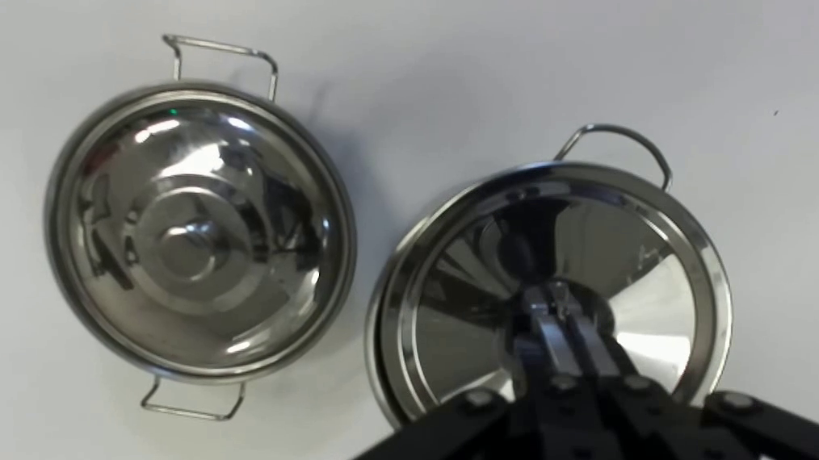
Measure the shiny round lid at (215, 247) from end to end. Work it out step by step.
Physical size ≈ 9.8 cm
Edges: (87, 119), (311, 343)
Size in pixels = √((311 − 87)² + (343 − 119)²) = 317 px
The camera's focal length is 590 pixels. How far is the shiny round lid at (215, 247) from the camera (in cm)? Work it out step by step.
Distance from the camera = focal length × physical size / size in pixels = 590 × 9.8 / 317 = 18.2 cm
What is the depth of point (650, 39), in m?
0.217
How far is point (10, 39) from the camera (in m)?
0.215
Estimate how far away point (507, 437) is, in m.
0.119
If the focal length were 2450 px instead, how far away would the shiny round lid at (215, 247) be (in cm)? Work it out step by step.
Distance from the camera = focal length × physical size / size in pixels = 2450 × 9.8 / 317 = 75.7 cm
